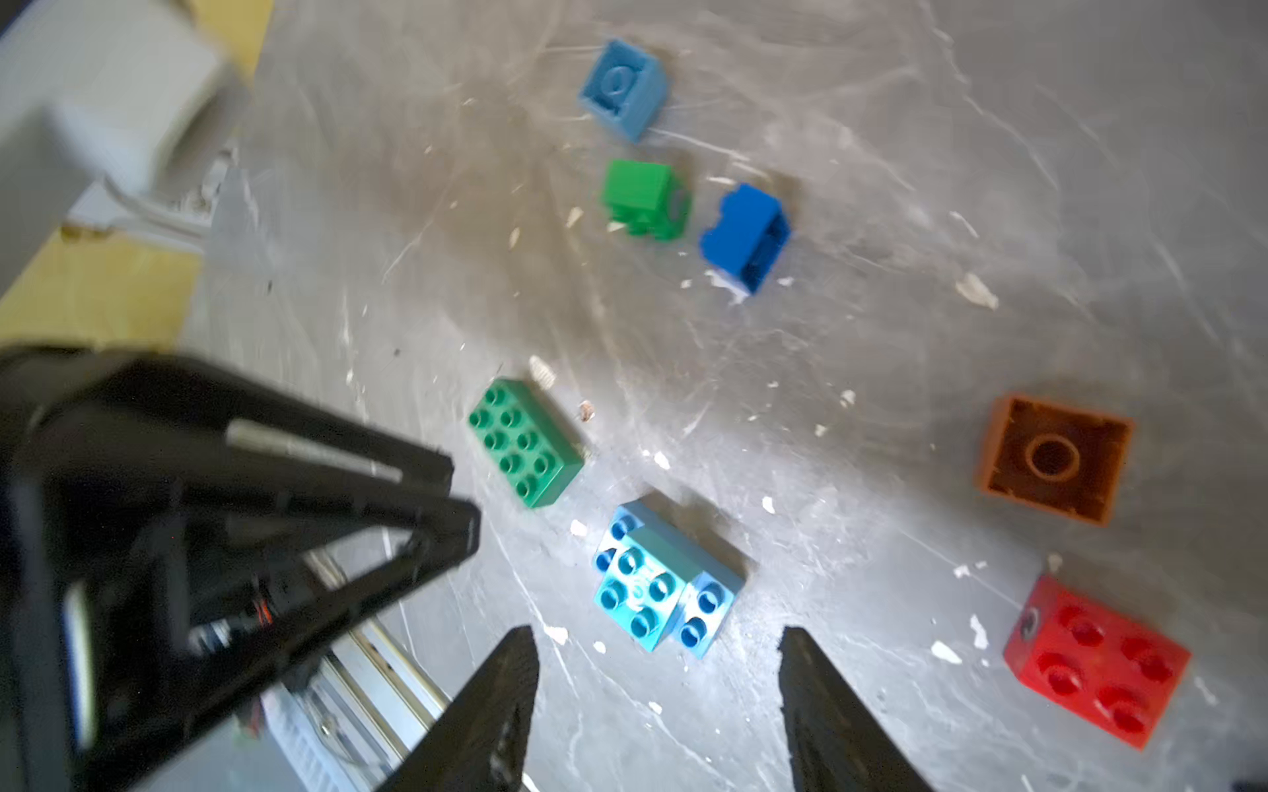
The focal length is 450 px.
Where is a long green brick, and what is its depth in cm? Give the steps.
Position in the image: (530, 449)
Opposite edges: (496, 462), (552, 419)
Size in the image = sqrt((552 - 496)^2 + (462 - 419)^2) = 71 px
True size: about 3.5 cm
Depth = focal length * true size / size in the image = 450 * 3.5 / 71 = 22.2 cm
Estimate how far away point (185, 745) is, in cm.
7.4
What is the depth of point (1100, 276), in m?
0.155
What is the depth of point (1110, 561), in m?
0.151
